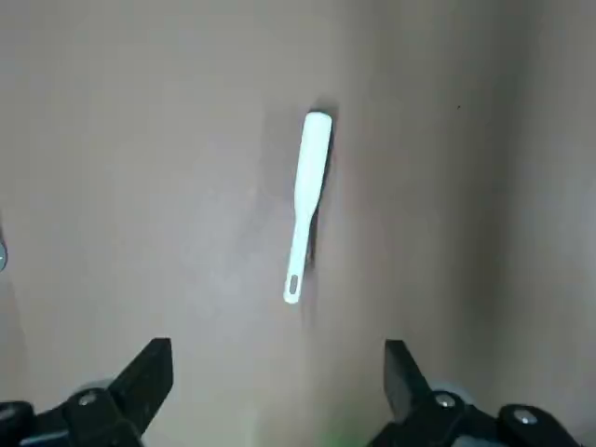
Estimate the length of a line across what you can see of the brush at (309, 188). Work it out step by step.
Real span ≈ 28.1 cm
Edges: (292, 304), (321, 110)
Apparent span = √((321 − 292)² + (304 − 110)²) = 196 px
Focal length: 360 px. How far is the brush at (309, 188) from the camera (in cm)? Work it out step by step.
Depth = focal length × real span ÷ apparent span = 360 × 28.1 ÷ 196 = 51.6 cm
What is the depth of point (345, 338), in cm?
62.2
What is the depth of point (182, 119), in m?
0.56
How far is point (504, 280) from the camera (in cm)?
59.7
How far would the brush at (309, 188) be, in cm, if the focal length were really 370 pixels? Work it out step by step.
Depth = focal length × real span ÷ apparent span = 370 × 28.1 ÷ 196 = 53.0 cm
